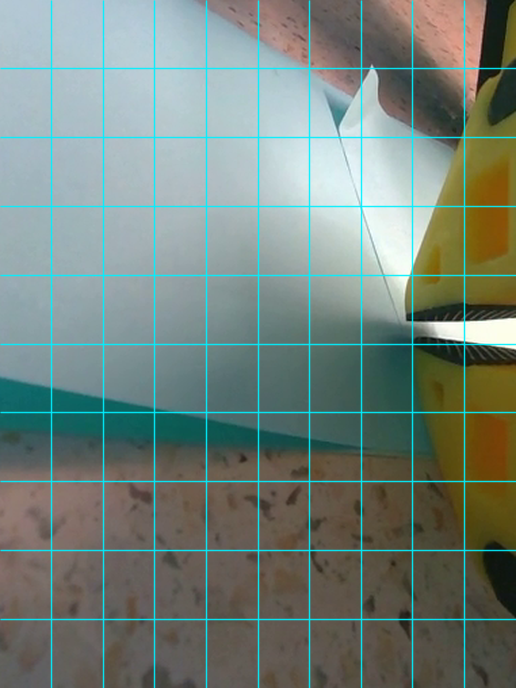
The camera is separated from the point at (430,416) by 80 mm.
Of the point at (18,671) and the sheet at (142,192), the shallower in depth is the point at (18,671).
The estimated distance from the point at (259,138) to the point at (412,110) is 79 mm.
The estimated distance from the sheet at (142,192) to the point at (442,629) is 71 mm.
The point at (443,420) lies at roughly 75 mm from the camera.
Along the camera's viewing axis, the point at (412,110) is 162 mm out.
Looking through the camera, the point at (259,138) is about 105 mm away.
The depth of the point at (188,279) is 74 mm.
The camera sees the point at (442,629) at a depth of 63 mm.
